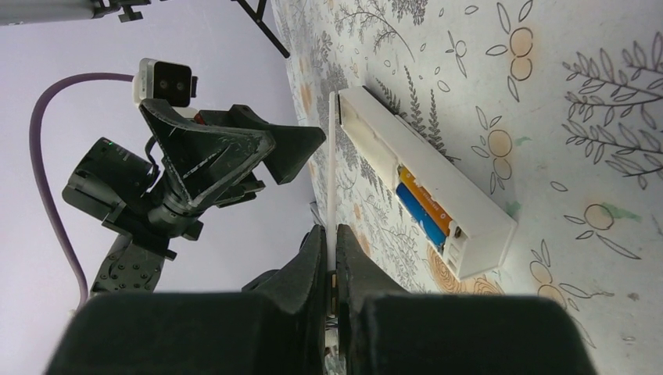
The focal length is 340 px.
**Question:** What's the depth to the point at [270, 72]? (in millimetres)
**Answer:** 681 millimeters

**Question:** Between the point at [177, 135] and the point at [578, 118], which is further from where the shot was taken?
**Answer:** The point at [177, 135]

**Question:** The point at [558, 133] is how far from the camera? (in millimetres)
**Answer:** 103 millimeters

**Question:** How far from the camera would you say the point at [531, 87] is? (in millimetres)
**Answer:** 108 millimeters

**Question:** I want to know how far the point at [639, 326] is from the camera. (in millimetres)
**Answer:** 95 millimeters

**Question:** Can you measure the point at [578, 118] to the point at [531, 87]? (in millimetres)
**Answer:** 19 millimeters

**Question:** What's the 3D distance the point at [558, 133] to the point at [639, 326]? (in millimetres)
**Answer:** 59 millimeters

